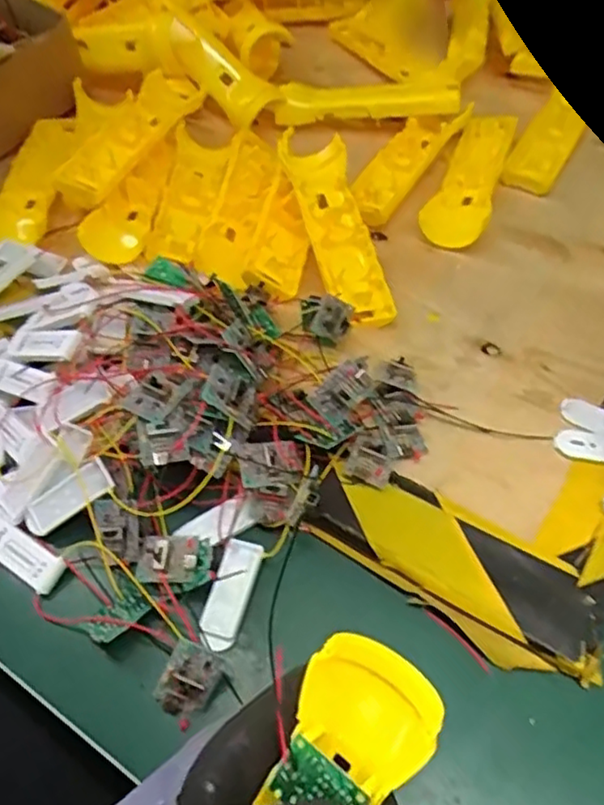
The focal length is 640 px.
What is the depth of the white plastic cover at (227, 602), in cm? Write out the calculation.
Edge pixels: (248, 542), (211, 650)
Actual size ≈ 6.3 cm
Size in pixels = √((248 - 211)² + (650 - 542)²) = 114 px
Distance from the camera = focal length × actual size / size in pixels = 640 × 6.3 / 114 = 35.4 cm
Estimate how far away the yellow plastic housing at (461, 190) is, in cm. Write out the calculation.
Edge pixels: (508, 115), (437, 247)
Actual size ≈ 11.9 cm
Size in pixels = √((508 - 437)² + (247 - 115)²) = 150 px
Distance from the camera = focal length × actual size / size in pixels = 640 × 11.9 / 150 = 50.8 cm
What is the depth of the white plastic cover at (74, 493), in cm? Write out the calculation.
Edge pixels: (26, 527), (107, 470)
Actual size ≈ 5.7 cm
Size in pixels = √((107 - 26)² + (527 - 470)²) = 99 px
Distance from the camera = focal length × actual size / size in pixels = 640 × 5.7 / 99 = 36.8 cm
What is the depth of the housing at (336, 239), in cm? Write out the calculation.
Edge pixels: (292, 128), (358, 323)
Actual size ≈ 14.5 cm
Size in pixels = √((358 - 292)² + (323 - 128)²) = 206 px
Distance from the camera = focal length × actual size / size in pixels = 640 × 14.5 / 206 = 45.0 cm
